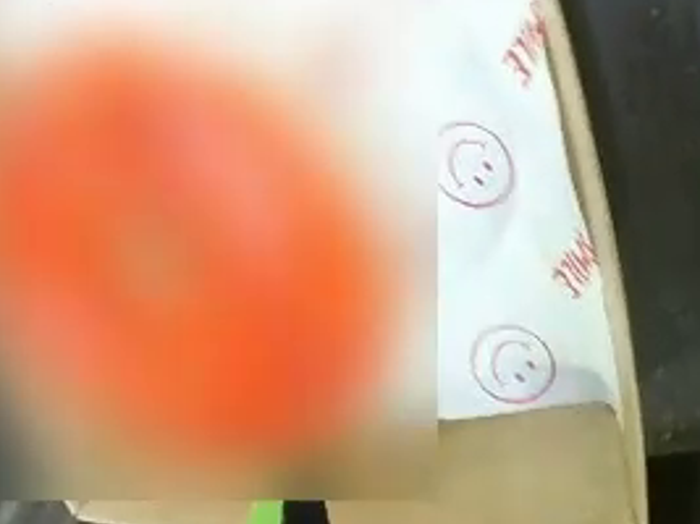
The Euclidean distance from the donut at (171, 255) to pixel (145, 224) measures 0.7 cm.
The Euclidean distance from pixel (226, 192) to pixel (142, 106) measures 2.0 cm.
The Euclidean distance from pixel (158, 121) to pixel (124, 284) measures 3.0 cm.
